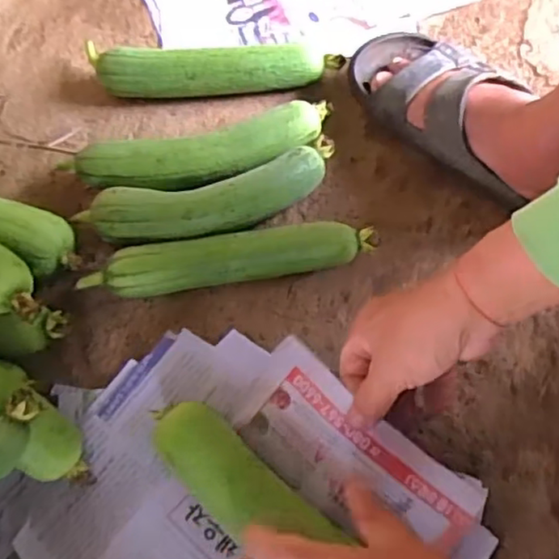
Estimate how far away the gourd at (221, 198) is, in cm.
58.0
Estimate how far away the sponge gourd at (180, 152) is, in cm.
59.5
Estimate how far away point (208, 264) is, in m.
0.54
